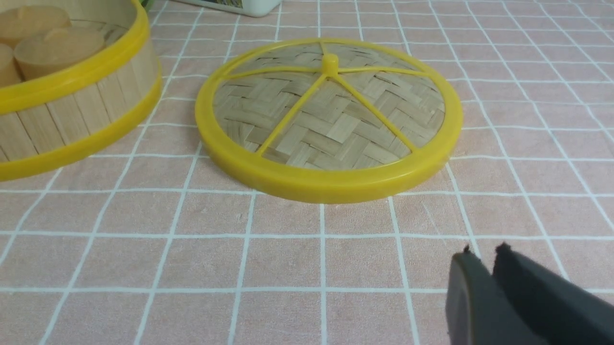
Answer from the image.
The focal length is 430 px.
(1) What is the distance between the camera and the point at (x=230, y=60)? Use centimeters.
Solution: 42 centimeters
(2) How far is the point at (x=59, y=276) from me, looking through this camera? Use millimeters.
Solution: 260 millimeters
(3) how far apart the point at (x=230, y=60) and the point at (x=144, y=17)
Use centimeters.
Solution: 8 centimeters
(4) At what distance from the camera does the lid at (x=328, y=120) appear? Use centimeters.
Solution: 33 centimeters
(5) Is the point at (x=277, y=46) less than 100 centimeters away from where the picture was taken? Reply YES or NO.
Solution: YES
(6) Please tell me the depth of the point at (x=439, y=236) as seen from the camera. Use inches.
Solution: 11 inches
